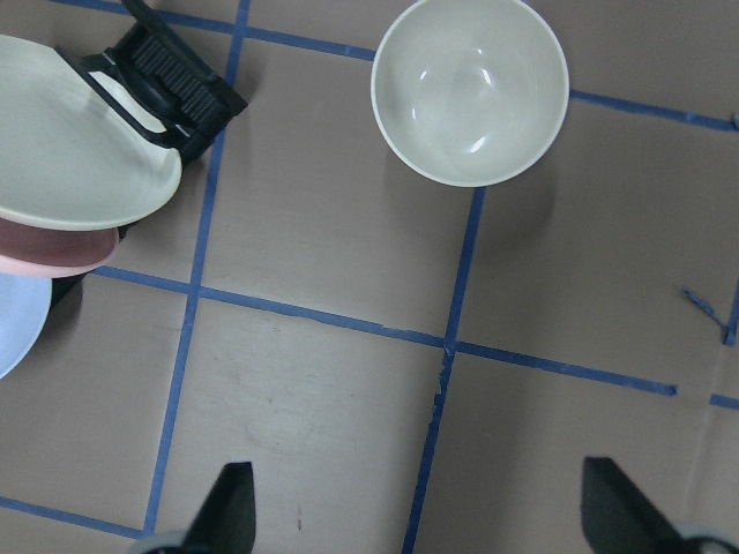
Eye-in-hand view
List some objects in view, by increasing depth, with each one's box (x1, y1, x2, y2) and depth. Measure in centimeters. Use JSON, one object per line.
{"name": "pink bowl", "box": [0, 218, 119, 278], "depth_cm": 34.9}
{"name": "white plate", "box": [0, 36, 181, 231], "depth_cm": 42.1}
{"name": "white bowl", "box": [371, 0, 569, 187], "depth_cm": 46.7}
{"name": "white plate", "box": [0, 274, 52, 377], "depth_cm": 47.2}
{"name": "black dish rack", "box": [52, 0, 247, 307], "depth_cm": 47.9}

